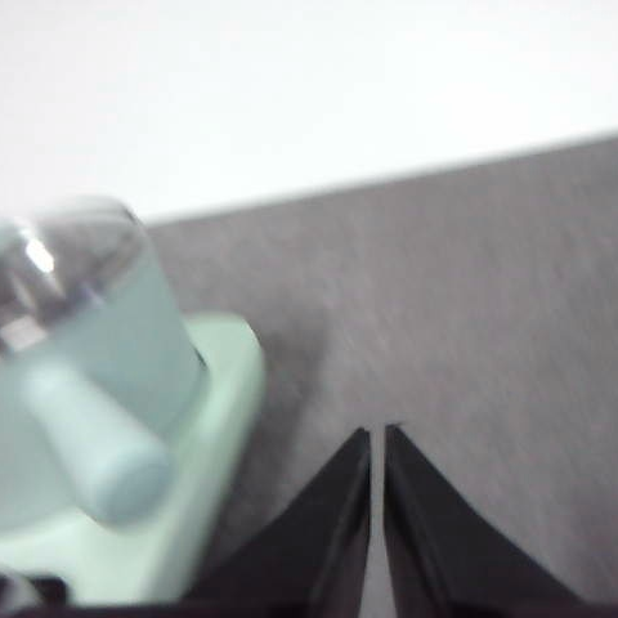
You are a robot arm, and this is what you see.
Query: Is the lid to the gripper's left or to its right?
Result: Left.
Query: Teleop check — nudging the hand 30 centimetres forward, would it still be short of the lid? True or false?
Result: False.
